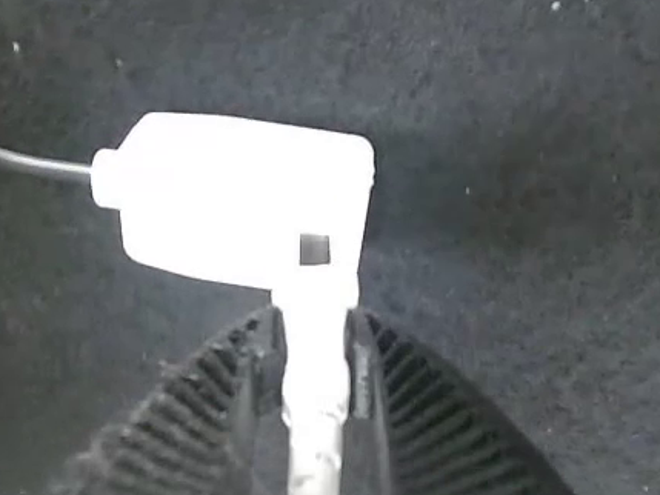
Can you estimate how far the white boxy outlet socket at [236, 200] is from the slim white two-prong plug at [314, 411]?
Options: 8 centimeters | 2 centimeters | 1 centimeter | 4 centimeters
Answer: 4 centimeters
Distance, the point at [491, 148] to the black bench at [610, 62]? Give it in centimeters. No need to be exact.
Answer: 3 centimeters.
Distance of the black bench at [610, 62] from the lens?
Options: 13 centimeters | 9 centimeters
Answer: 13 centimeters
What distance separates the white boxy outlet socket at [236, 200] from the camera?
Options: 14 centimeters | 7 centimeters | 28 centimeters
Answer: 14 centimeters
